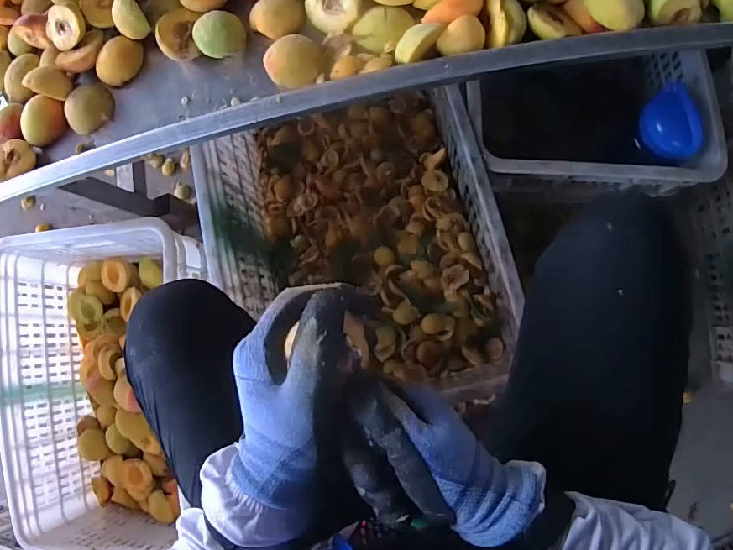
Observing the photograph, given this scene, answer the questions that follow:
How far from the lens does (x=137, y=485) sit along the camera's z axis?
32.69 inches

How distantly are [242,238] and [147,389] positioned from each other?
320 millimetres

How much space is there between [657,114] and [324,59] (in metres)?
0.44

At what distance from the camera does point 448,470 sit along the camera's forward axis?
27.2 centimetres

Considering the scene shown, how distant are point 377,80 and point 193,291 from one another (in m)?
0.25

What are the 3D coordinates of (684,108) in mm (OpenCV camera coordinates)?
(409, -204, 543)

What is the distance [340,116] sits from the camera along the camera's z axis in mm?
887

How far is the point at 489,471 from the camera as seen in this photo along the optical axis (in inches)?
11.28

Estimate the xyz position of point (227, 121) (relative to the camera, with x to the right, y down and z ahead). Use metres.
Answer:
(-0.127, -0.141, 0.447)

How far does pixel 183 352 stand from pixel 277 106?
0.778 feet

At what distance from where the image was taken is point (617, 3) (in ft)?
1.30

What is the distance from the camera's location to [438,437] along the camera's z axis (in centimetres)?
28.0

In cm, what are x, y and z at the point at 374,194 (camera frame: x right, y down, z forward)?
(1.3, -12.7, 81.0)

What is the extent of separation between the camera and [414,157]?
0.83m

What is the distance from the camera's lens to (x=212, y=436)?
0.43 meters

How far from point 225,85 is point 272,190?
35.4 cm

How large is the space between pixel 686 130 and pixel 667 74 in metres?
0.20

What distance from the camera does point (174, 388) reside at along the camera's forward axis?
16.90 inches
